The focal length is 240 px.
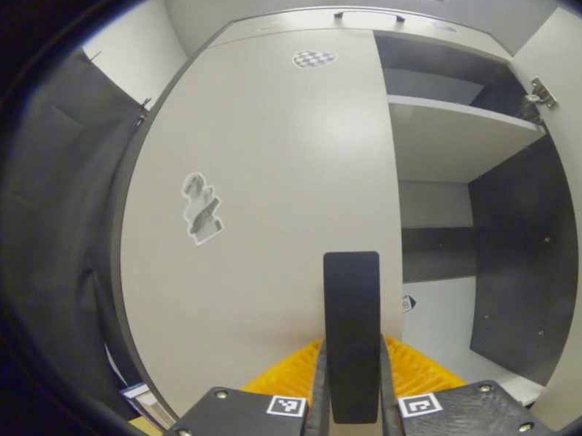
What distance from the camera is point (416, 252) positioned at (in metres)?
0.415

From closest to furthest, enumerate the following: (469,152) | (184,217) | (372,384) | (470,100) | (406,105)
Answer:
(372,384)
(184,217)
(406,105)
(469,152)
(470,100)

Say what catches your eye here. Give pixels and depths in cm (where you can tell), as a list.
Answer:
- pale shelf (453, 139): 25.3 cm
- hinge (541, 94)

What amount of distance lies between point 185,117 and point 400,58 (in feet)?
1.067

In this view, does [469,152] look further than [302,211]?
Yes

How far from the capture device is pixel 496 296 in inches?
11.46

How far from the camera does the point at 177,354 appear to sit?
0.154 metres

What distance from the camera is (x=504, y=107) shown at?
0.233 metres

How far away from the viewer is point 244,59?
0.708 ft

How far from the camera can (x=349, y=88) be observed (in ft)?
0.565

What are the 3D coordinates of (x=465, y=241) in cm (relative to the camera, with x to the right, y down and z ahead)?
(36.7, 5.6, 39.7)

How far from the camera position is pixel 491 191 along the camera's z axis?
12.86 inches

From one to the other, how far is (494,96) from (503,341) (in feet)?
1.748

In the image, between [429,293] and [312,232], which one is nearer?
[312,232]

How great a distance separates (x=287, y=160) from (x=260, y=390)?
0.512 ft

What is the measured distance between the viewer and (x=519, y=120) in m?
0.168

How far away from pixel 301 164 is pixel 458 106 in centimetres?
20.2

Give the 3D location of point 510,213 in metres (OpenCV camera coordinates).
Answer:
(0.365, -0.013, 0.269)
